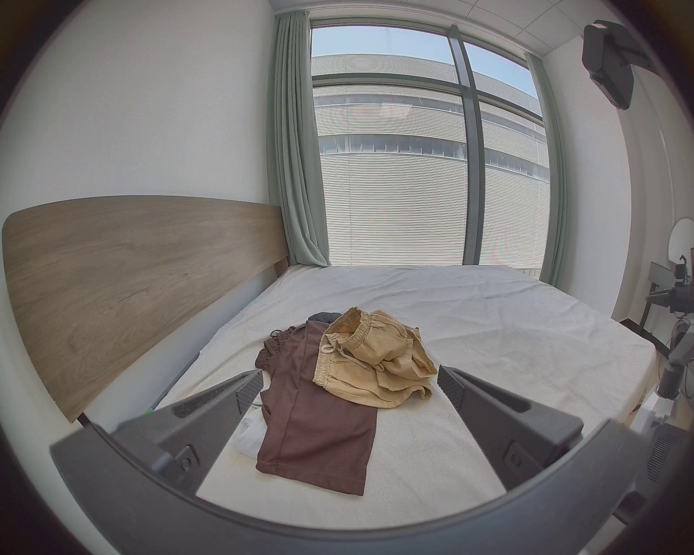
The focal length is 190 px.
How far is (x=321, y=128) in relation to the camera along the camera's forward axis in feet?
4.089

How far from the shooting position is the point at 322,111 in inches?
47.48

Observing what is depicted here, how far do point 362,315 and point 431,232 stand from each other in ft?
4.514

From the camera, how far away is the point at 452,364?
0.443 m

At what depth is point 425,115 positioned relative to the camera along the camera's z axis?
121.8 centimetres

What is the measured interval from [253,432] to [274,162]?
1517 mm

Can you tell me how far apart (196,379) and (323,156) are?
1552 millimetres

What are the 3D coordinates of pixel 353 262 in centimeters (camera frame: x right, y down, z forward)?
(5.7, -13.2, 156.4)

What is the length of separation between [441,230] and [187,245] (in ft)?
5.695

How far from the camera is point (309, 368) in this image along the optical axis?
1.282 ft

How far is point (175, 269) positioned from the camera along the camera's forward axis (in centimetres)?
44.7

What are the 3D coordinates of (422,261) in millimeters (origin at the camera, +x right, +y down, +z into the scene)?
(668, -149, 1590)

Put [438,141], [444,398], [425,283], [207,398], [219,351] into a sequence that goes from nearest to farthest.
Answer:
1. [207,398]
2. [444,398]
3. [219,351]
4. [425,283]
5. [438,141]

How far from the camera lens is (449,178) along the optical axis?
1.387 meters

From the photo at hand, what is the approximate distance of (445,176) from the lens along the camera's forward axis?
1.381 meters

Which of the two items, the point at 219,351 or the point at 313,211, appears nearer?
the point at 219,351

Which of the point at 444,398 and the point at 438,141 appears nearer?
the point at 444,398

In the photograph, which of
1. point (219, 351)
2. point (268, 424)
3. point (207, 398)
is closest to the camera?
point (207, 398)

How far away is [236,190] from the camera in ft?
2.696

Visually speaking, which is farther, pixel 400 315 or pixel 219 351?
pixel 400 315

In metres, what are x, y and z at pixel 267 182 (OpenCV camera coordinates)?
(-0.570, -0.686, 1.201)

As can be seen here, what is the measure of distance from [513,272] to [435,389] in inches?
58.15

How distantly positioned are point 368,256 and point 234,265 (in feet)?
3.462
